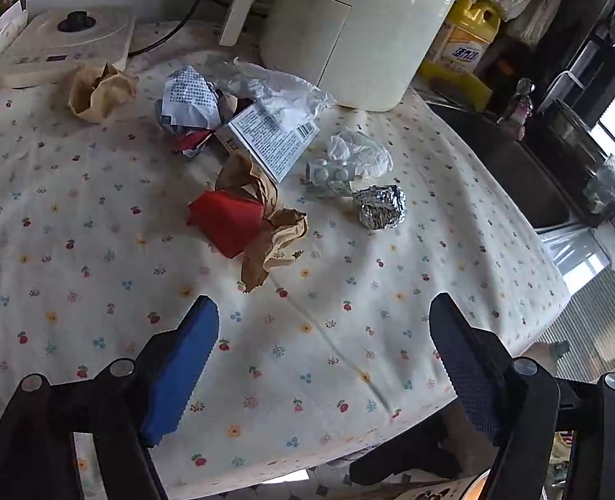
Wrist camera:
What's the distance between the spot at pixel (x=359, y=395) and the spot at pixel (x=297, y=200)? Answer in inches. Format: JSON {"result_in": 6.6}
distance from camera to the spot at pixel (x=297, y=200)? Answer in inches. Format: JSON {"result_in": 11.4}
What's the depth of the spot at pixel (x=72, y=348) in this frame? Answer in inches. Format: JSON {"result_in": 6.2}
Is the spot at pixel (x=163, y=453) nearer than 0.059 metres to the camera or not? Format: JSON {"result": false}
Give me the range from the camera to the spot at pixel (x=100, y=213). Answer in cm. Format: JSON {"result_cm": 21.5}
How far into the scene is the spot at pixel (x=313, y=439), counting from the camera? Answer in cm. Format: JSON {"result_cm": 18.0}
